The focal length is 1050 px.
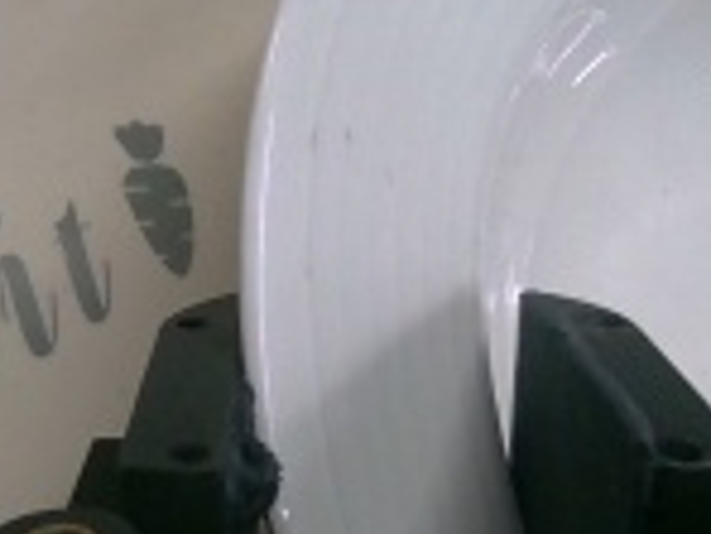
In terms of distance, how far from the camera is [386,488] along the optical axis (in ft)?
0.270

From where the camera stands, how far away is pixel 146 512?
69 mm

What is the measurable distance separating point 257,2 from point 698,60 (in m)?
0.070

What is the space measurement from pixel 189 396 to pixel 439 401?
0.078ft

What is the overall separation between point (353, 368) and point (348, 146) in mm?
21

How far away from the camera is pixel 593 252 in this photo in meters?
0.146

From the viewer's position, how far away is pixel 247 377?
0.264 ft

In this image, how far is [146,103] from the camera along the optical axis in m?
0.132

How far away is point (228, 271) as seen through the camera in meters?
0.128

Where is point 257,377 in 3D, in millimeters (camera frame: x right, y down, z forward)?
(-8, 9, 80)

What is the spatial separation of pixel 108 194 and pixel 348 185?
1.65 inches

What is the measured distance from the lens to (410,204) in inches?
3.85

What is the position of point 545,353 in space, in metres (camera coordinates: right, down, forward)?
(0.016, 0.008, 0.091)

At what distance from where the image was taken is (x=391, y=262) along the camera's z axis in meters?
0.094

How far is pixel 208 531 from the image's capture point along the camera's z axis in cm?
6.9

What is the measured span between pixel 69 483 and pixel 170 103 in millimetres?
51

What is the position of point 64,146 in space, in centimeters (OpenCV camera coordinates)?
(-3.5, -1.4, 12.3)
